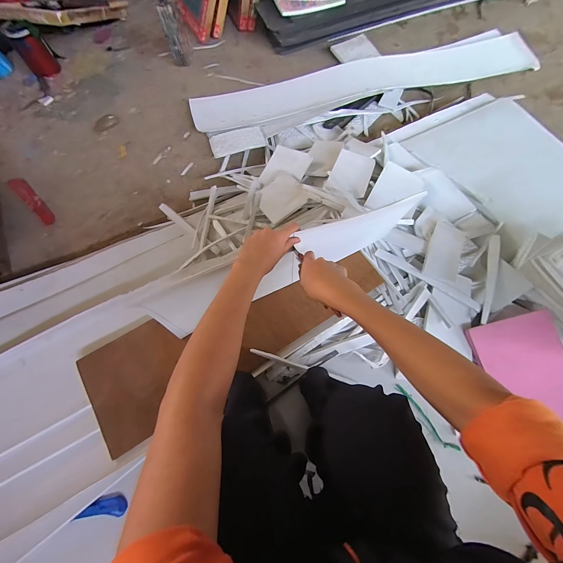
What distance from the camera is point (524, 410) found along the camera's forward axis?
218 millimetres

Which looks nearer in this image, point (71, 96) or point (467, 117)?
point (467, 117)

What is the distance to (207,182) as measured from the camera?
2.868 feet

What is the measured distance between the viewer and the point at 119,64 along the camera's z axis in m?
1.08

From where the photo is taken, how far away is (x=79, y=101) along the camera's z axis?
3.322 ft

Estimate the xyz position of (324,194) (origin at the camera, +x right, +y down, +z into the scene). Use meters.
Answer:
(0.115, -0.233, 0.689)

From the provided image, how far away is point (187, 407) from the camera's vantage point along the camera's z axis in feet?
0.69

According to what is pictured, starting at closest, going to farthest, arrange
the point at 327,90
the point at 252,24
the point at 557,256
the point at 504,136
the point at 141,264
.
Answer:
1. the point at 557,256
2. the point at 141,264
3. the point at 504,136
4. the point at 327,90
5. the point at 252,24

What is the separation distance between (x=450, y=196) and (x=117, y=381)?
3.143ft

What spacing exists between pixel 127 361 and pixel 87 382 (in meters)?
0.08

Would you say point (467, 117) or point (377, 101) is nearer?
point (467, 117)

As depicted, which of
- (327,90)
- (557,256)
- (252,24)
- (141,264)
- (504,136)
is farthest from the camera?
(252,24)

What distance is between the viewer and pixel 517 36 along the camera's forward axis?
1.05 metres

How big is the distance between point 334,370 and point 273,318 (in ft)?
0.65

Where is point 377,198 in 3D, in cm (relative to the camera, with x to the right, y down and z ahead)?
(26.0, -22.6, 70.1)

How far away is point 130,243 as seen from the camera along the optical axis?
728 mm

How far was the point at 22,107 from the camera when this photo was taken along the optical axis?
1018 mm

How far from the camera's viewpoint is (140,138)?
96.4cm

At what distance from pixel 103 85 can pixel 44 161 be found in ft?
1.31

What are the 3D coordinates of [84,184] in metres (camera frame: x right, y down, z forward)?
(-0.674, -0.332, 0.884)

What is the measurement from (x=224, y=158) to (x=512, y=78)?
122.6 cm

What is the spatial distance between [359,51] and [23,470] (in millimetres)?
1687
